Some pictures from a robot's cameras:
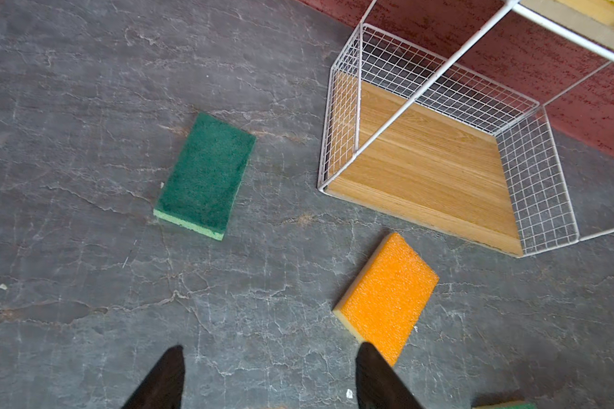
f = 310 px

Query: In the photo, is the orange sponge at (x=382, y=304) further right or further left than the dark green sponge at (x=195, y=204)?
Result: right
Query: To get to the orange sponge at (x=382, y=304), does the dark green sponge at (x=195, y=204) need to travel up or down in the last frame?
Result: down
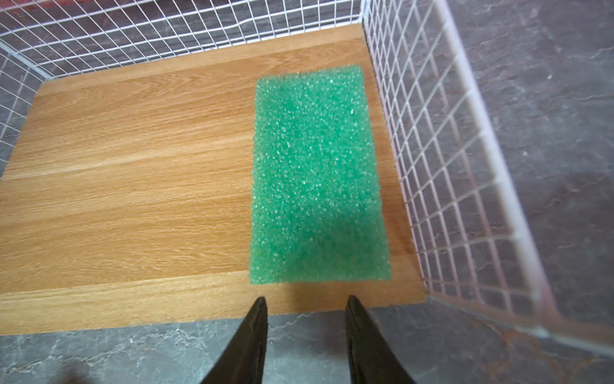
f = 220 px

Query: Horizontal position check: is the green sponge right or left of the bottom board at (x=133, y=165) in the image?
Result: right
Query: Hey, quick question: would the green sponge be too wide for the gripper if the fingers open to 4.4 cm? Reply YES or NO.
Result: YES
